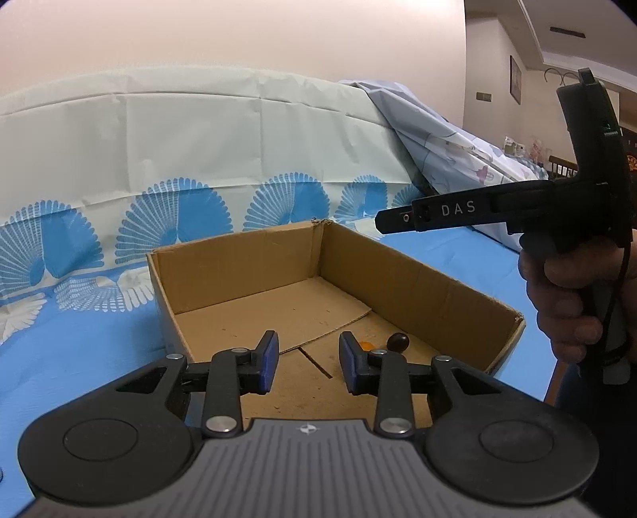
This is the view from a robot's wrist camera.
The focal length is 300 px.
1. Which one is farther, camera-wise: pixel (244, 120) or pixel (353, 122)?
Pixel (353, 122).
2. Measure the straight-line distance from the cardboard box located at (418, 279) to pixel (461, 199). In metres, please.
About 0.219 m.
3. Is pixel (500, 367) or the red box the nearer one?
Not in view.
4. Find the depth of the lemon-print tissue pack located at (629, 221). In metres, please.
Not in view.
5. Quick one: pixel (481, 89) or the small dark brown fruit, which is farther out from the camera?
Pixel (481, 89).
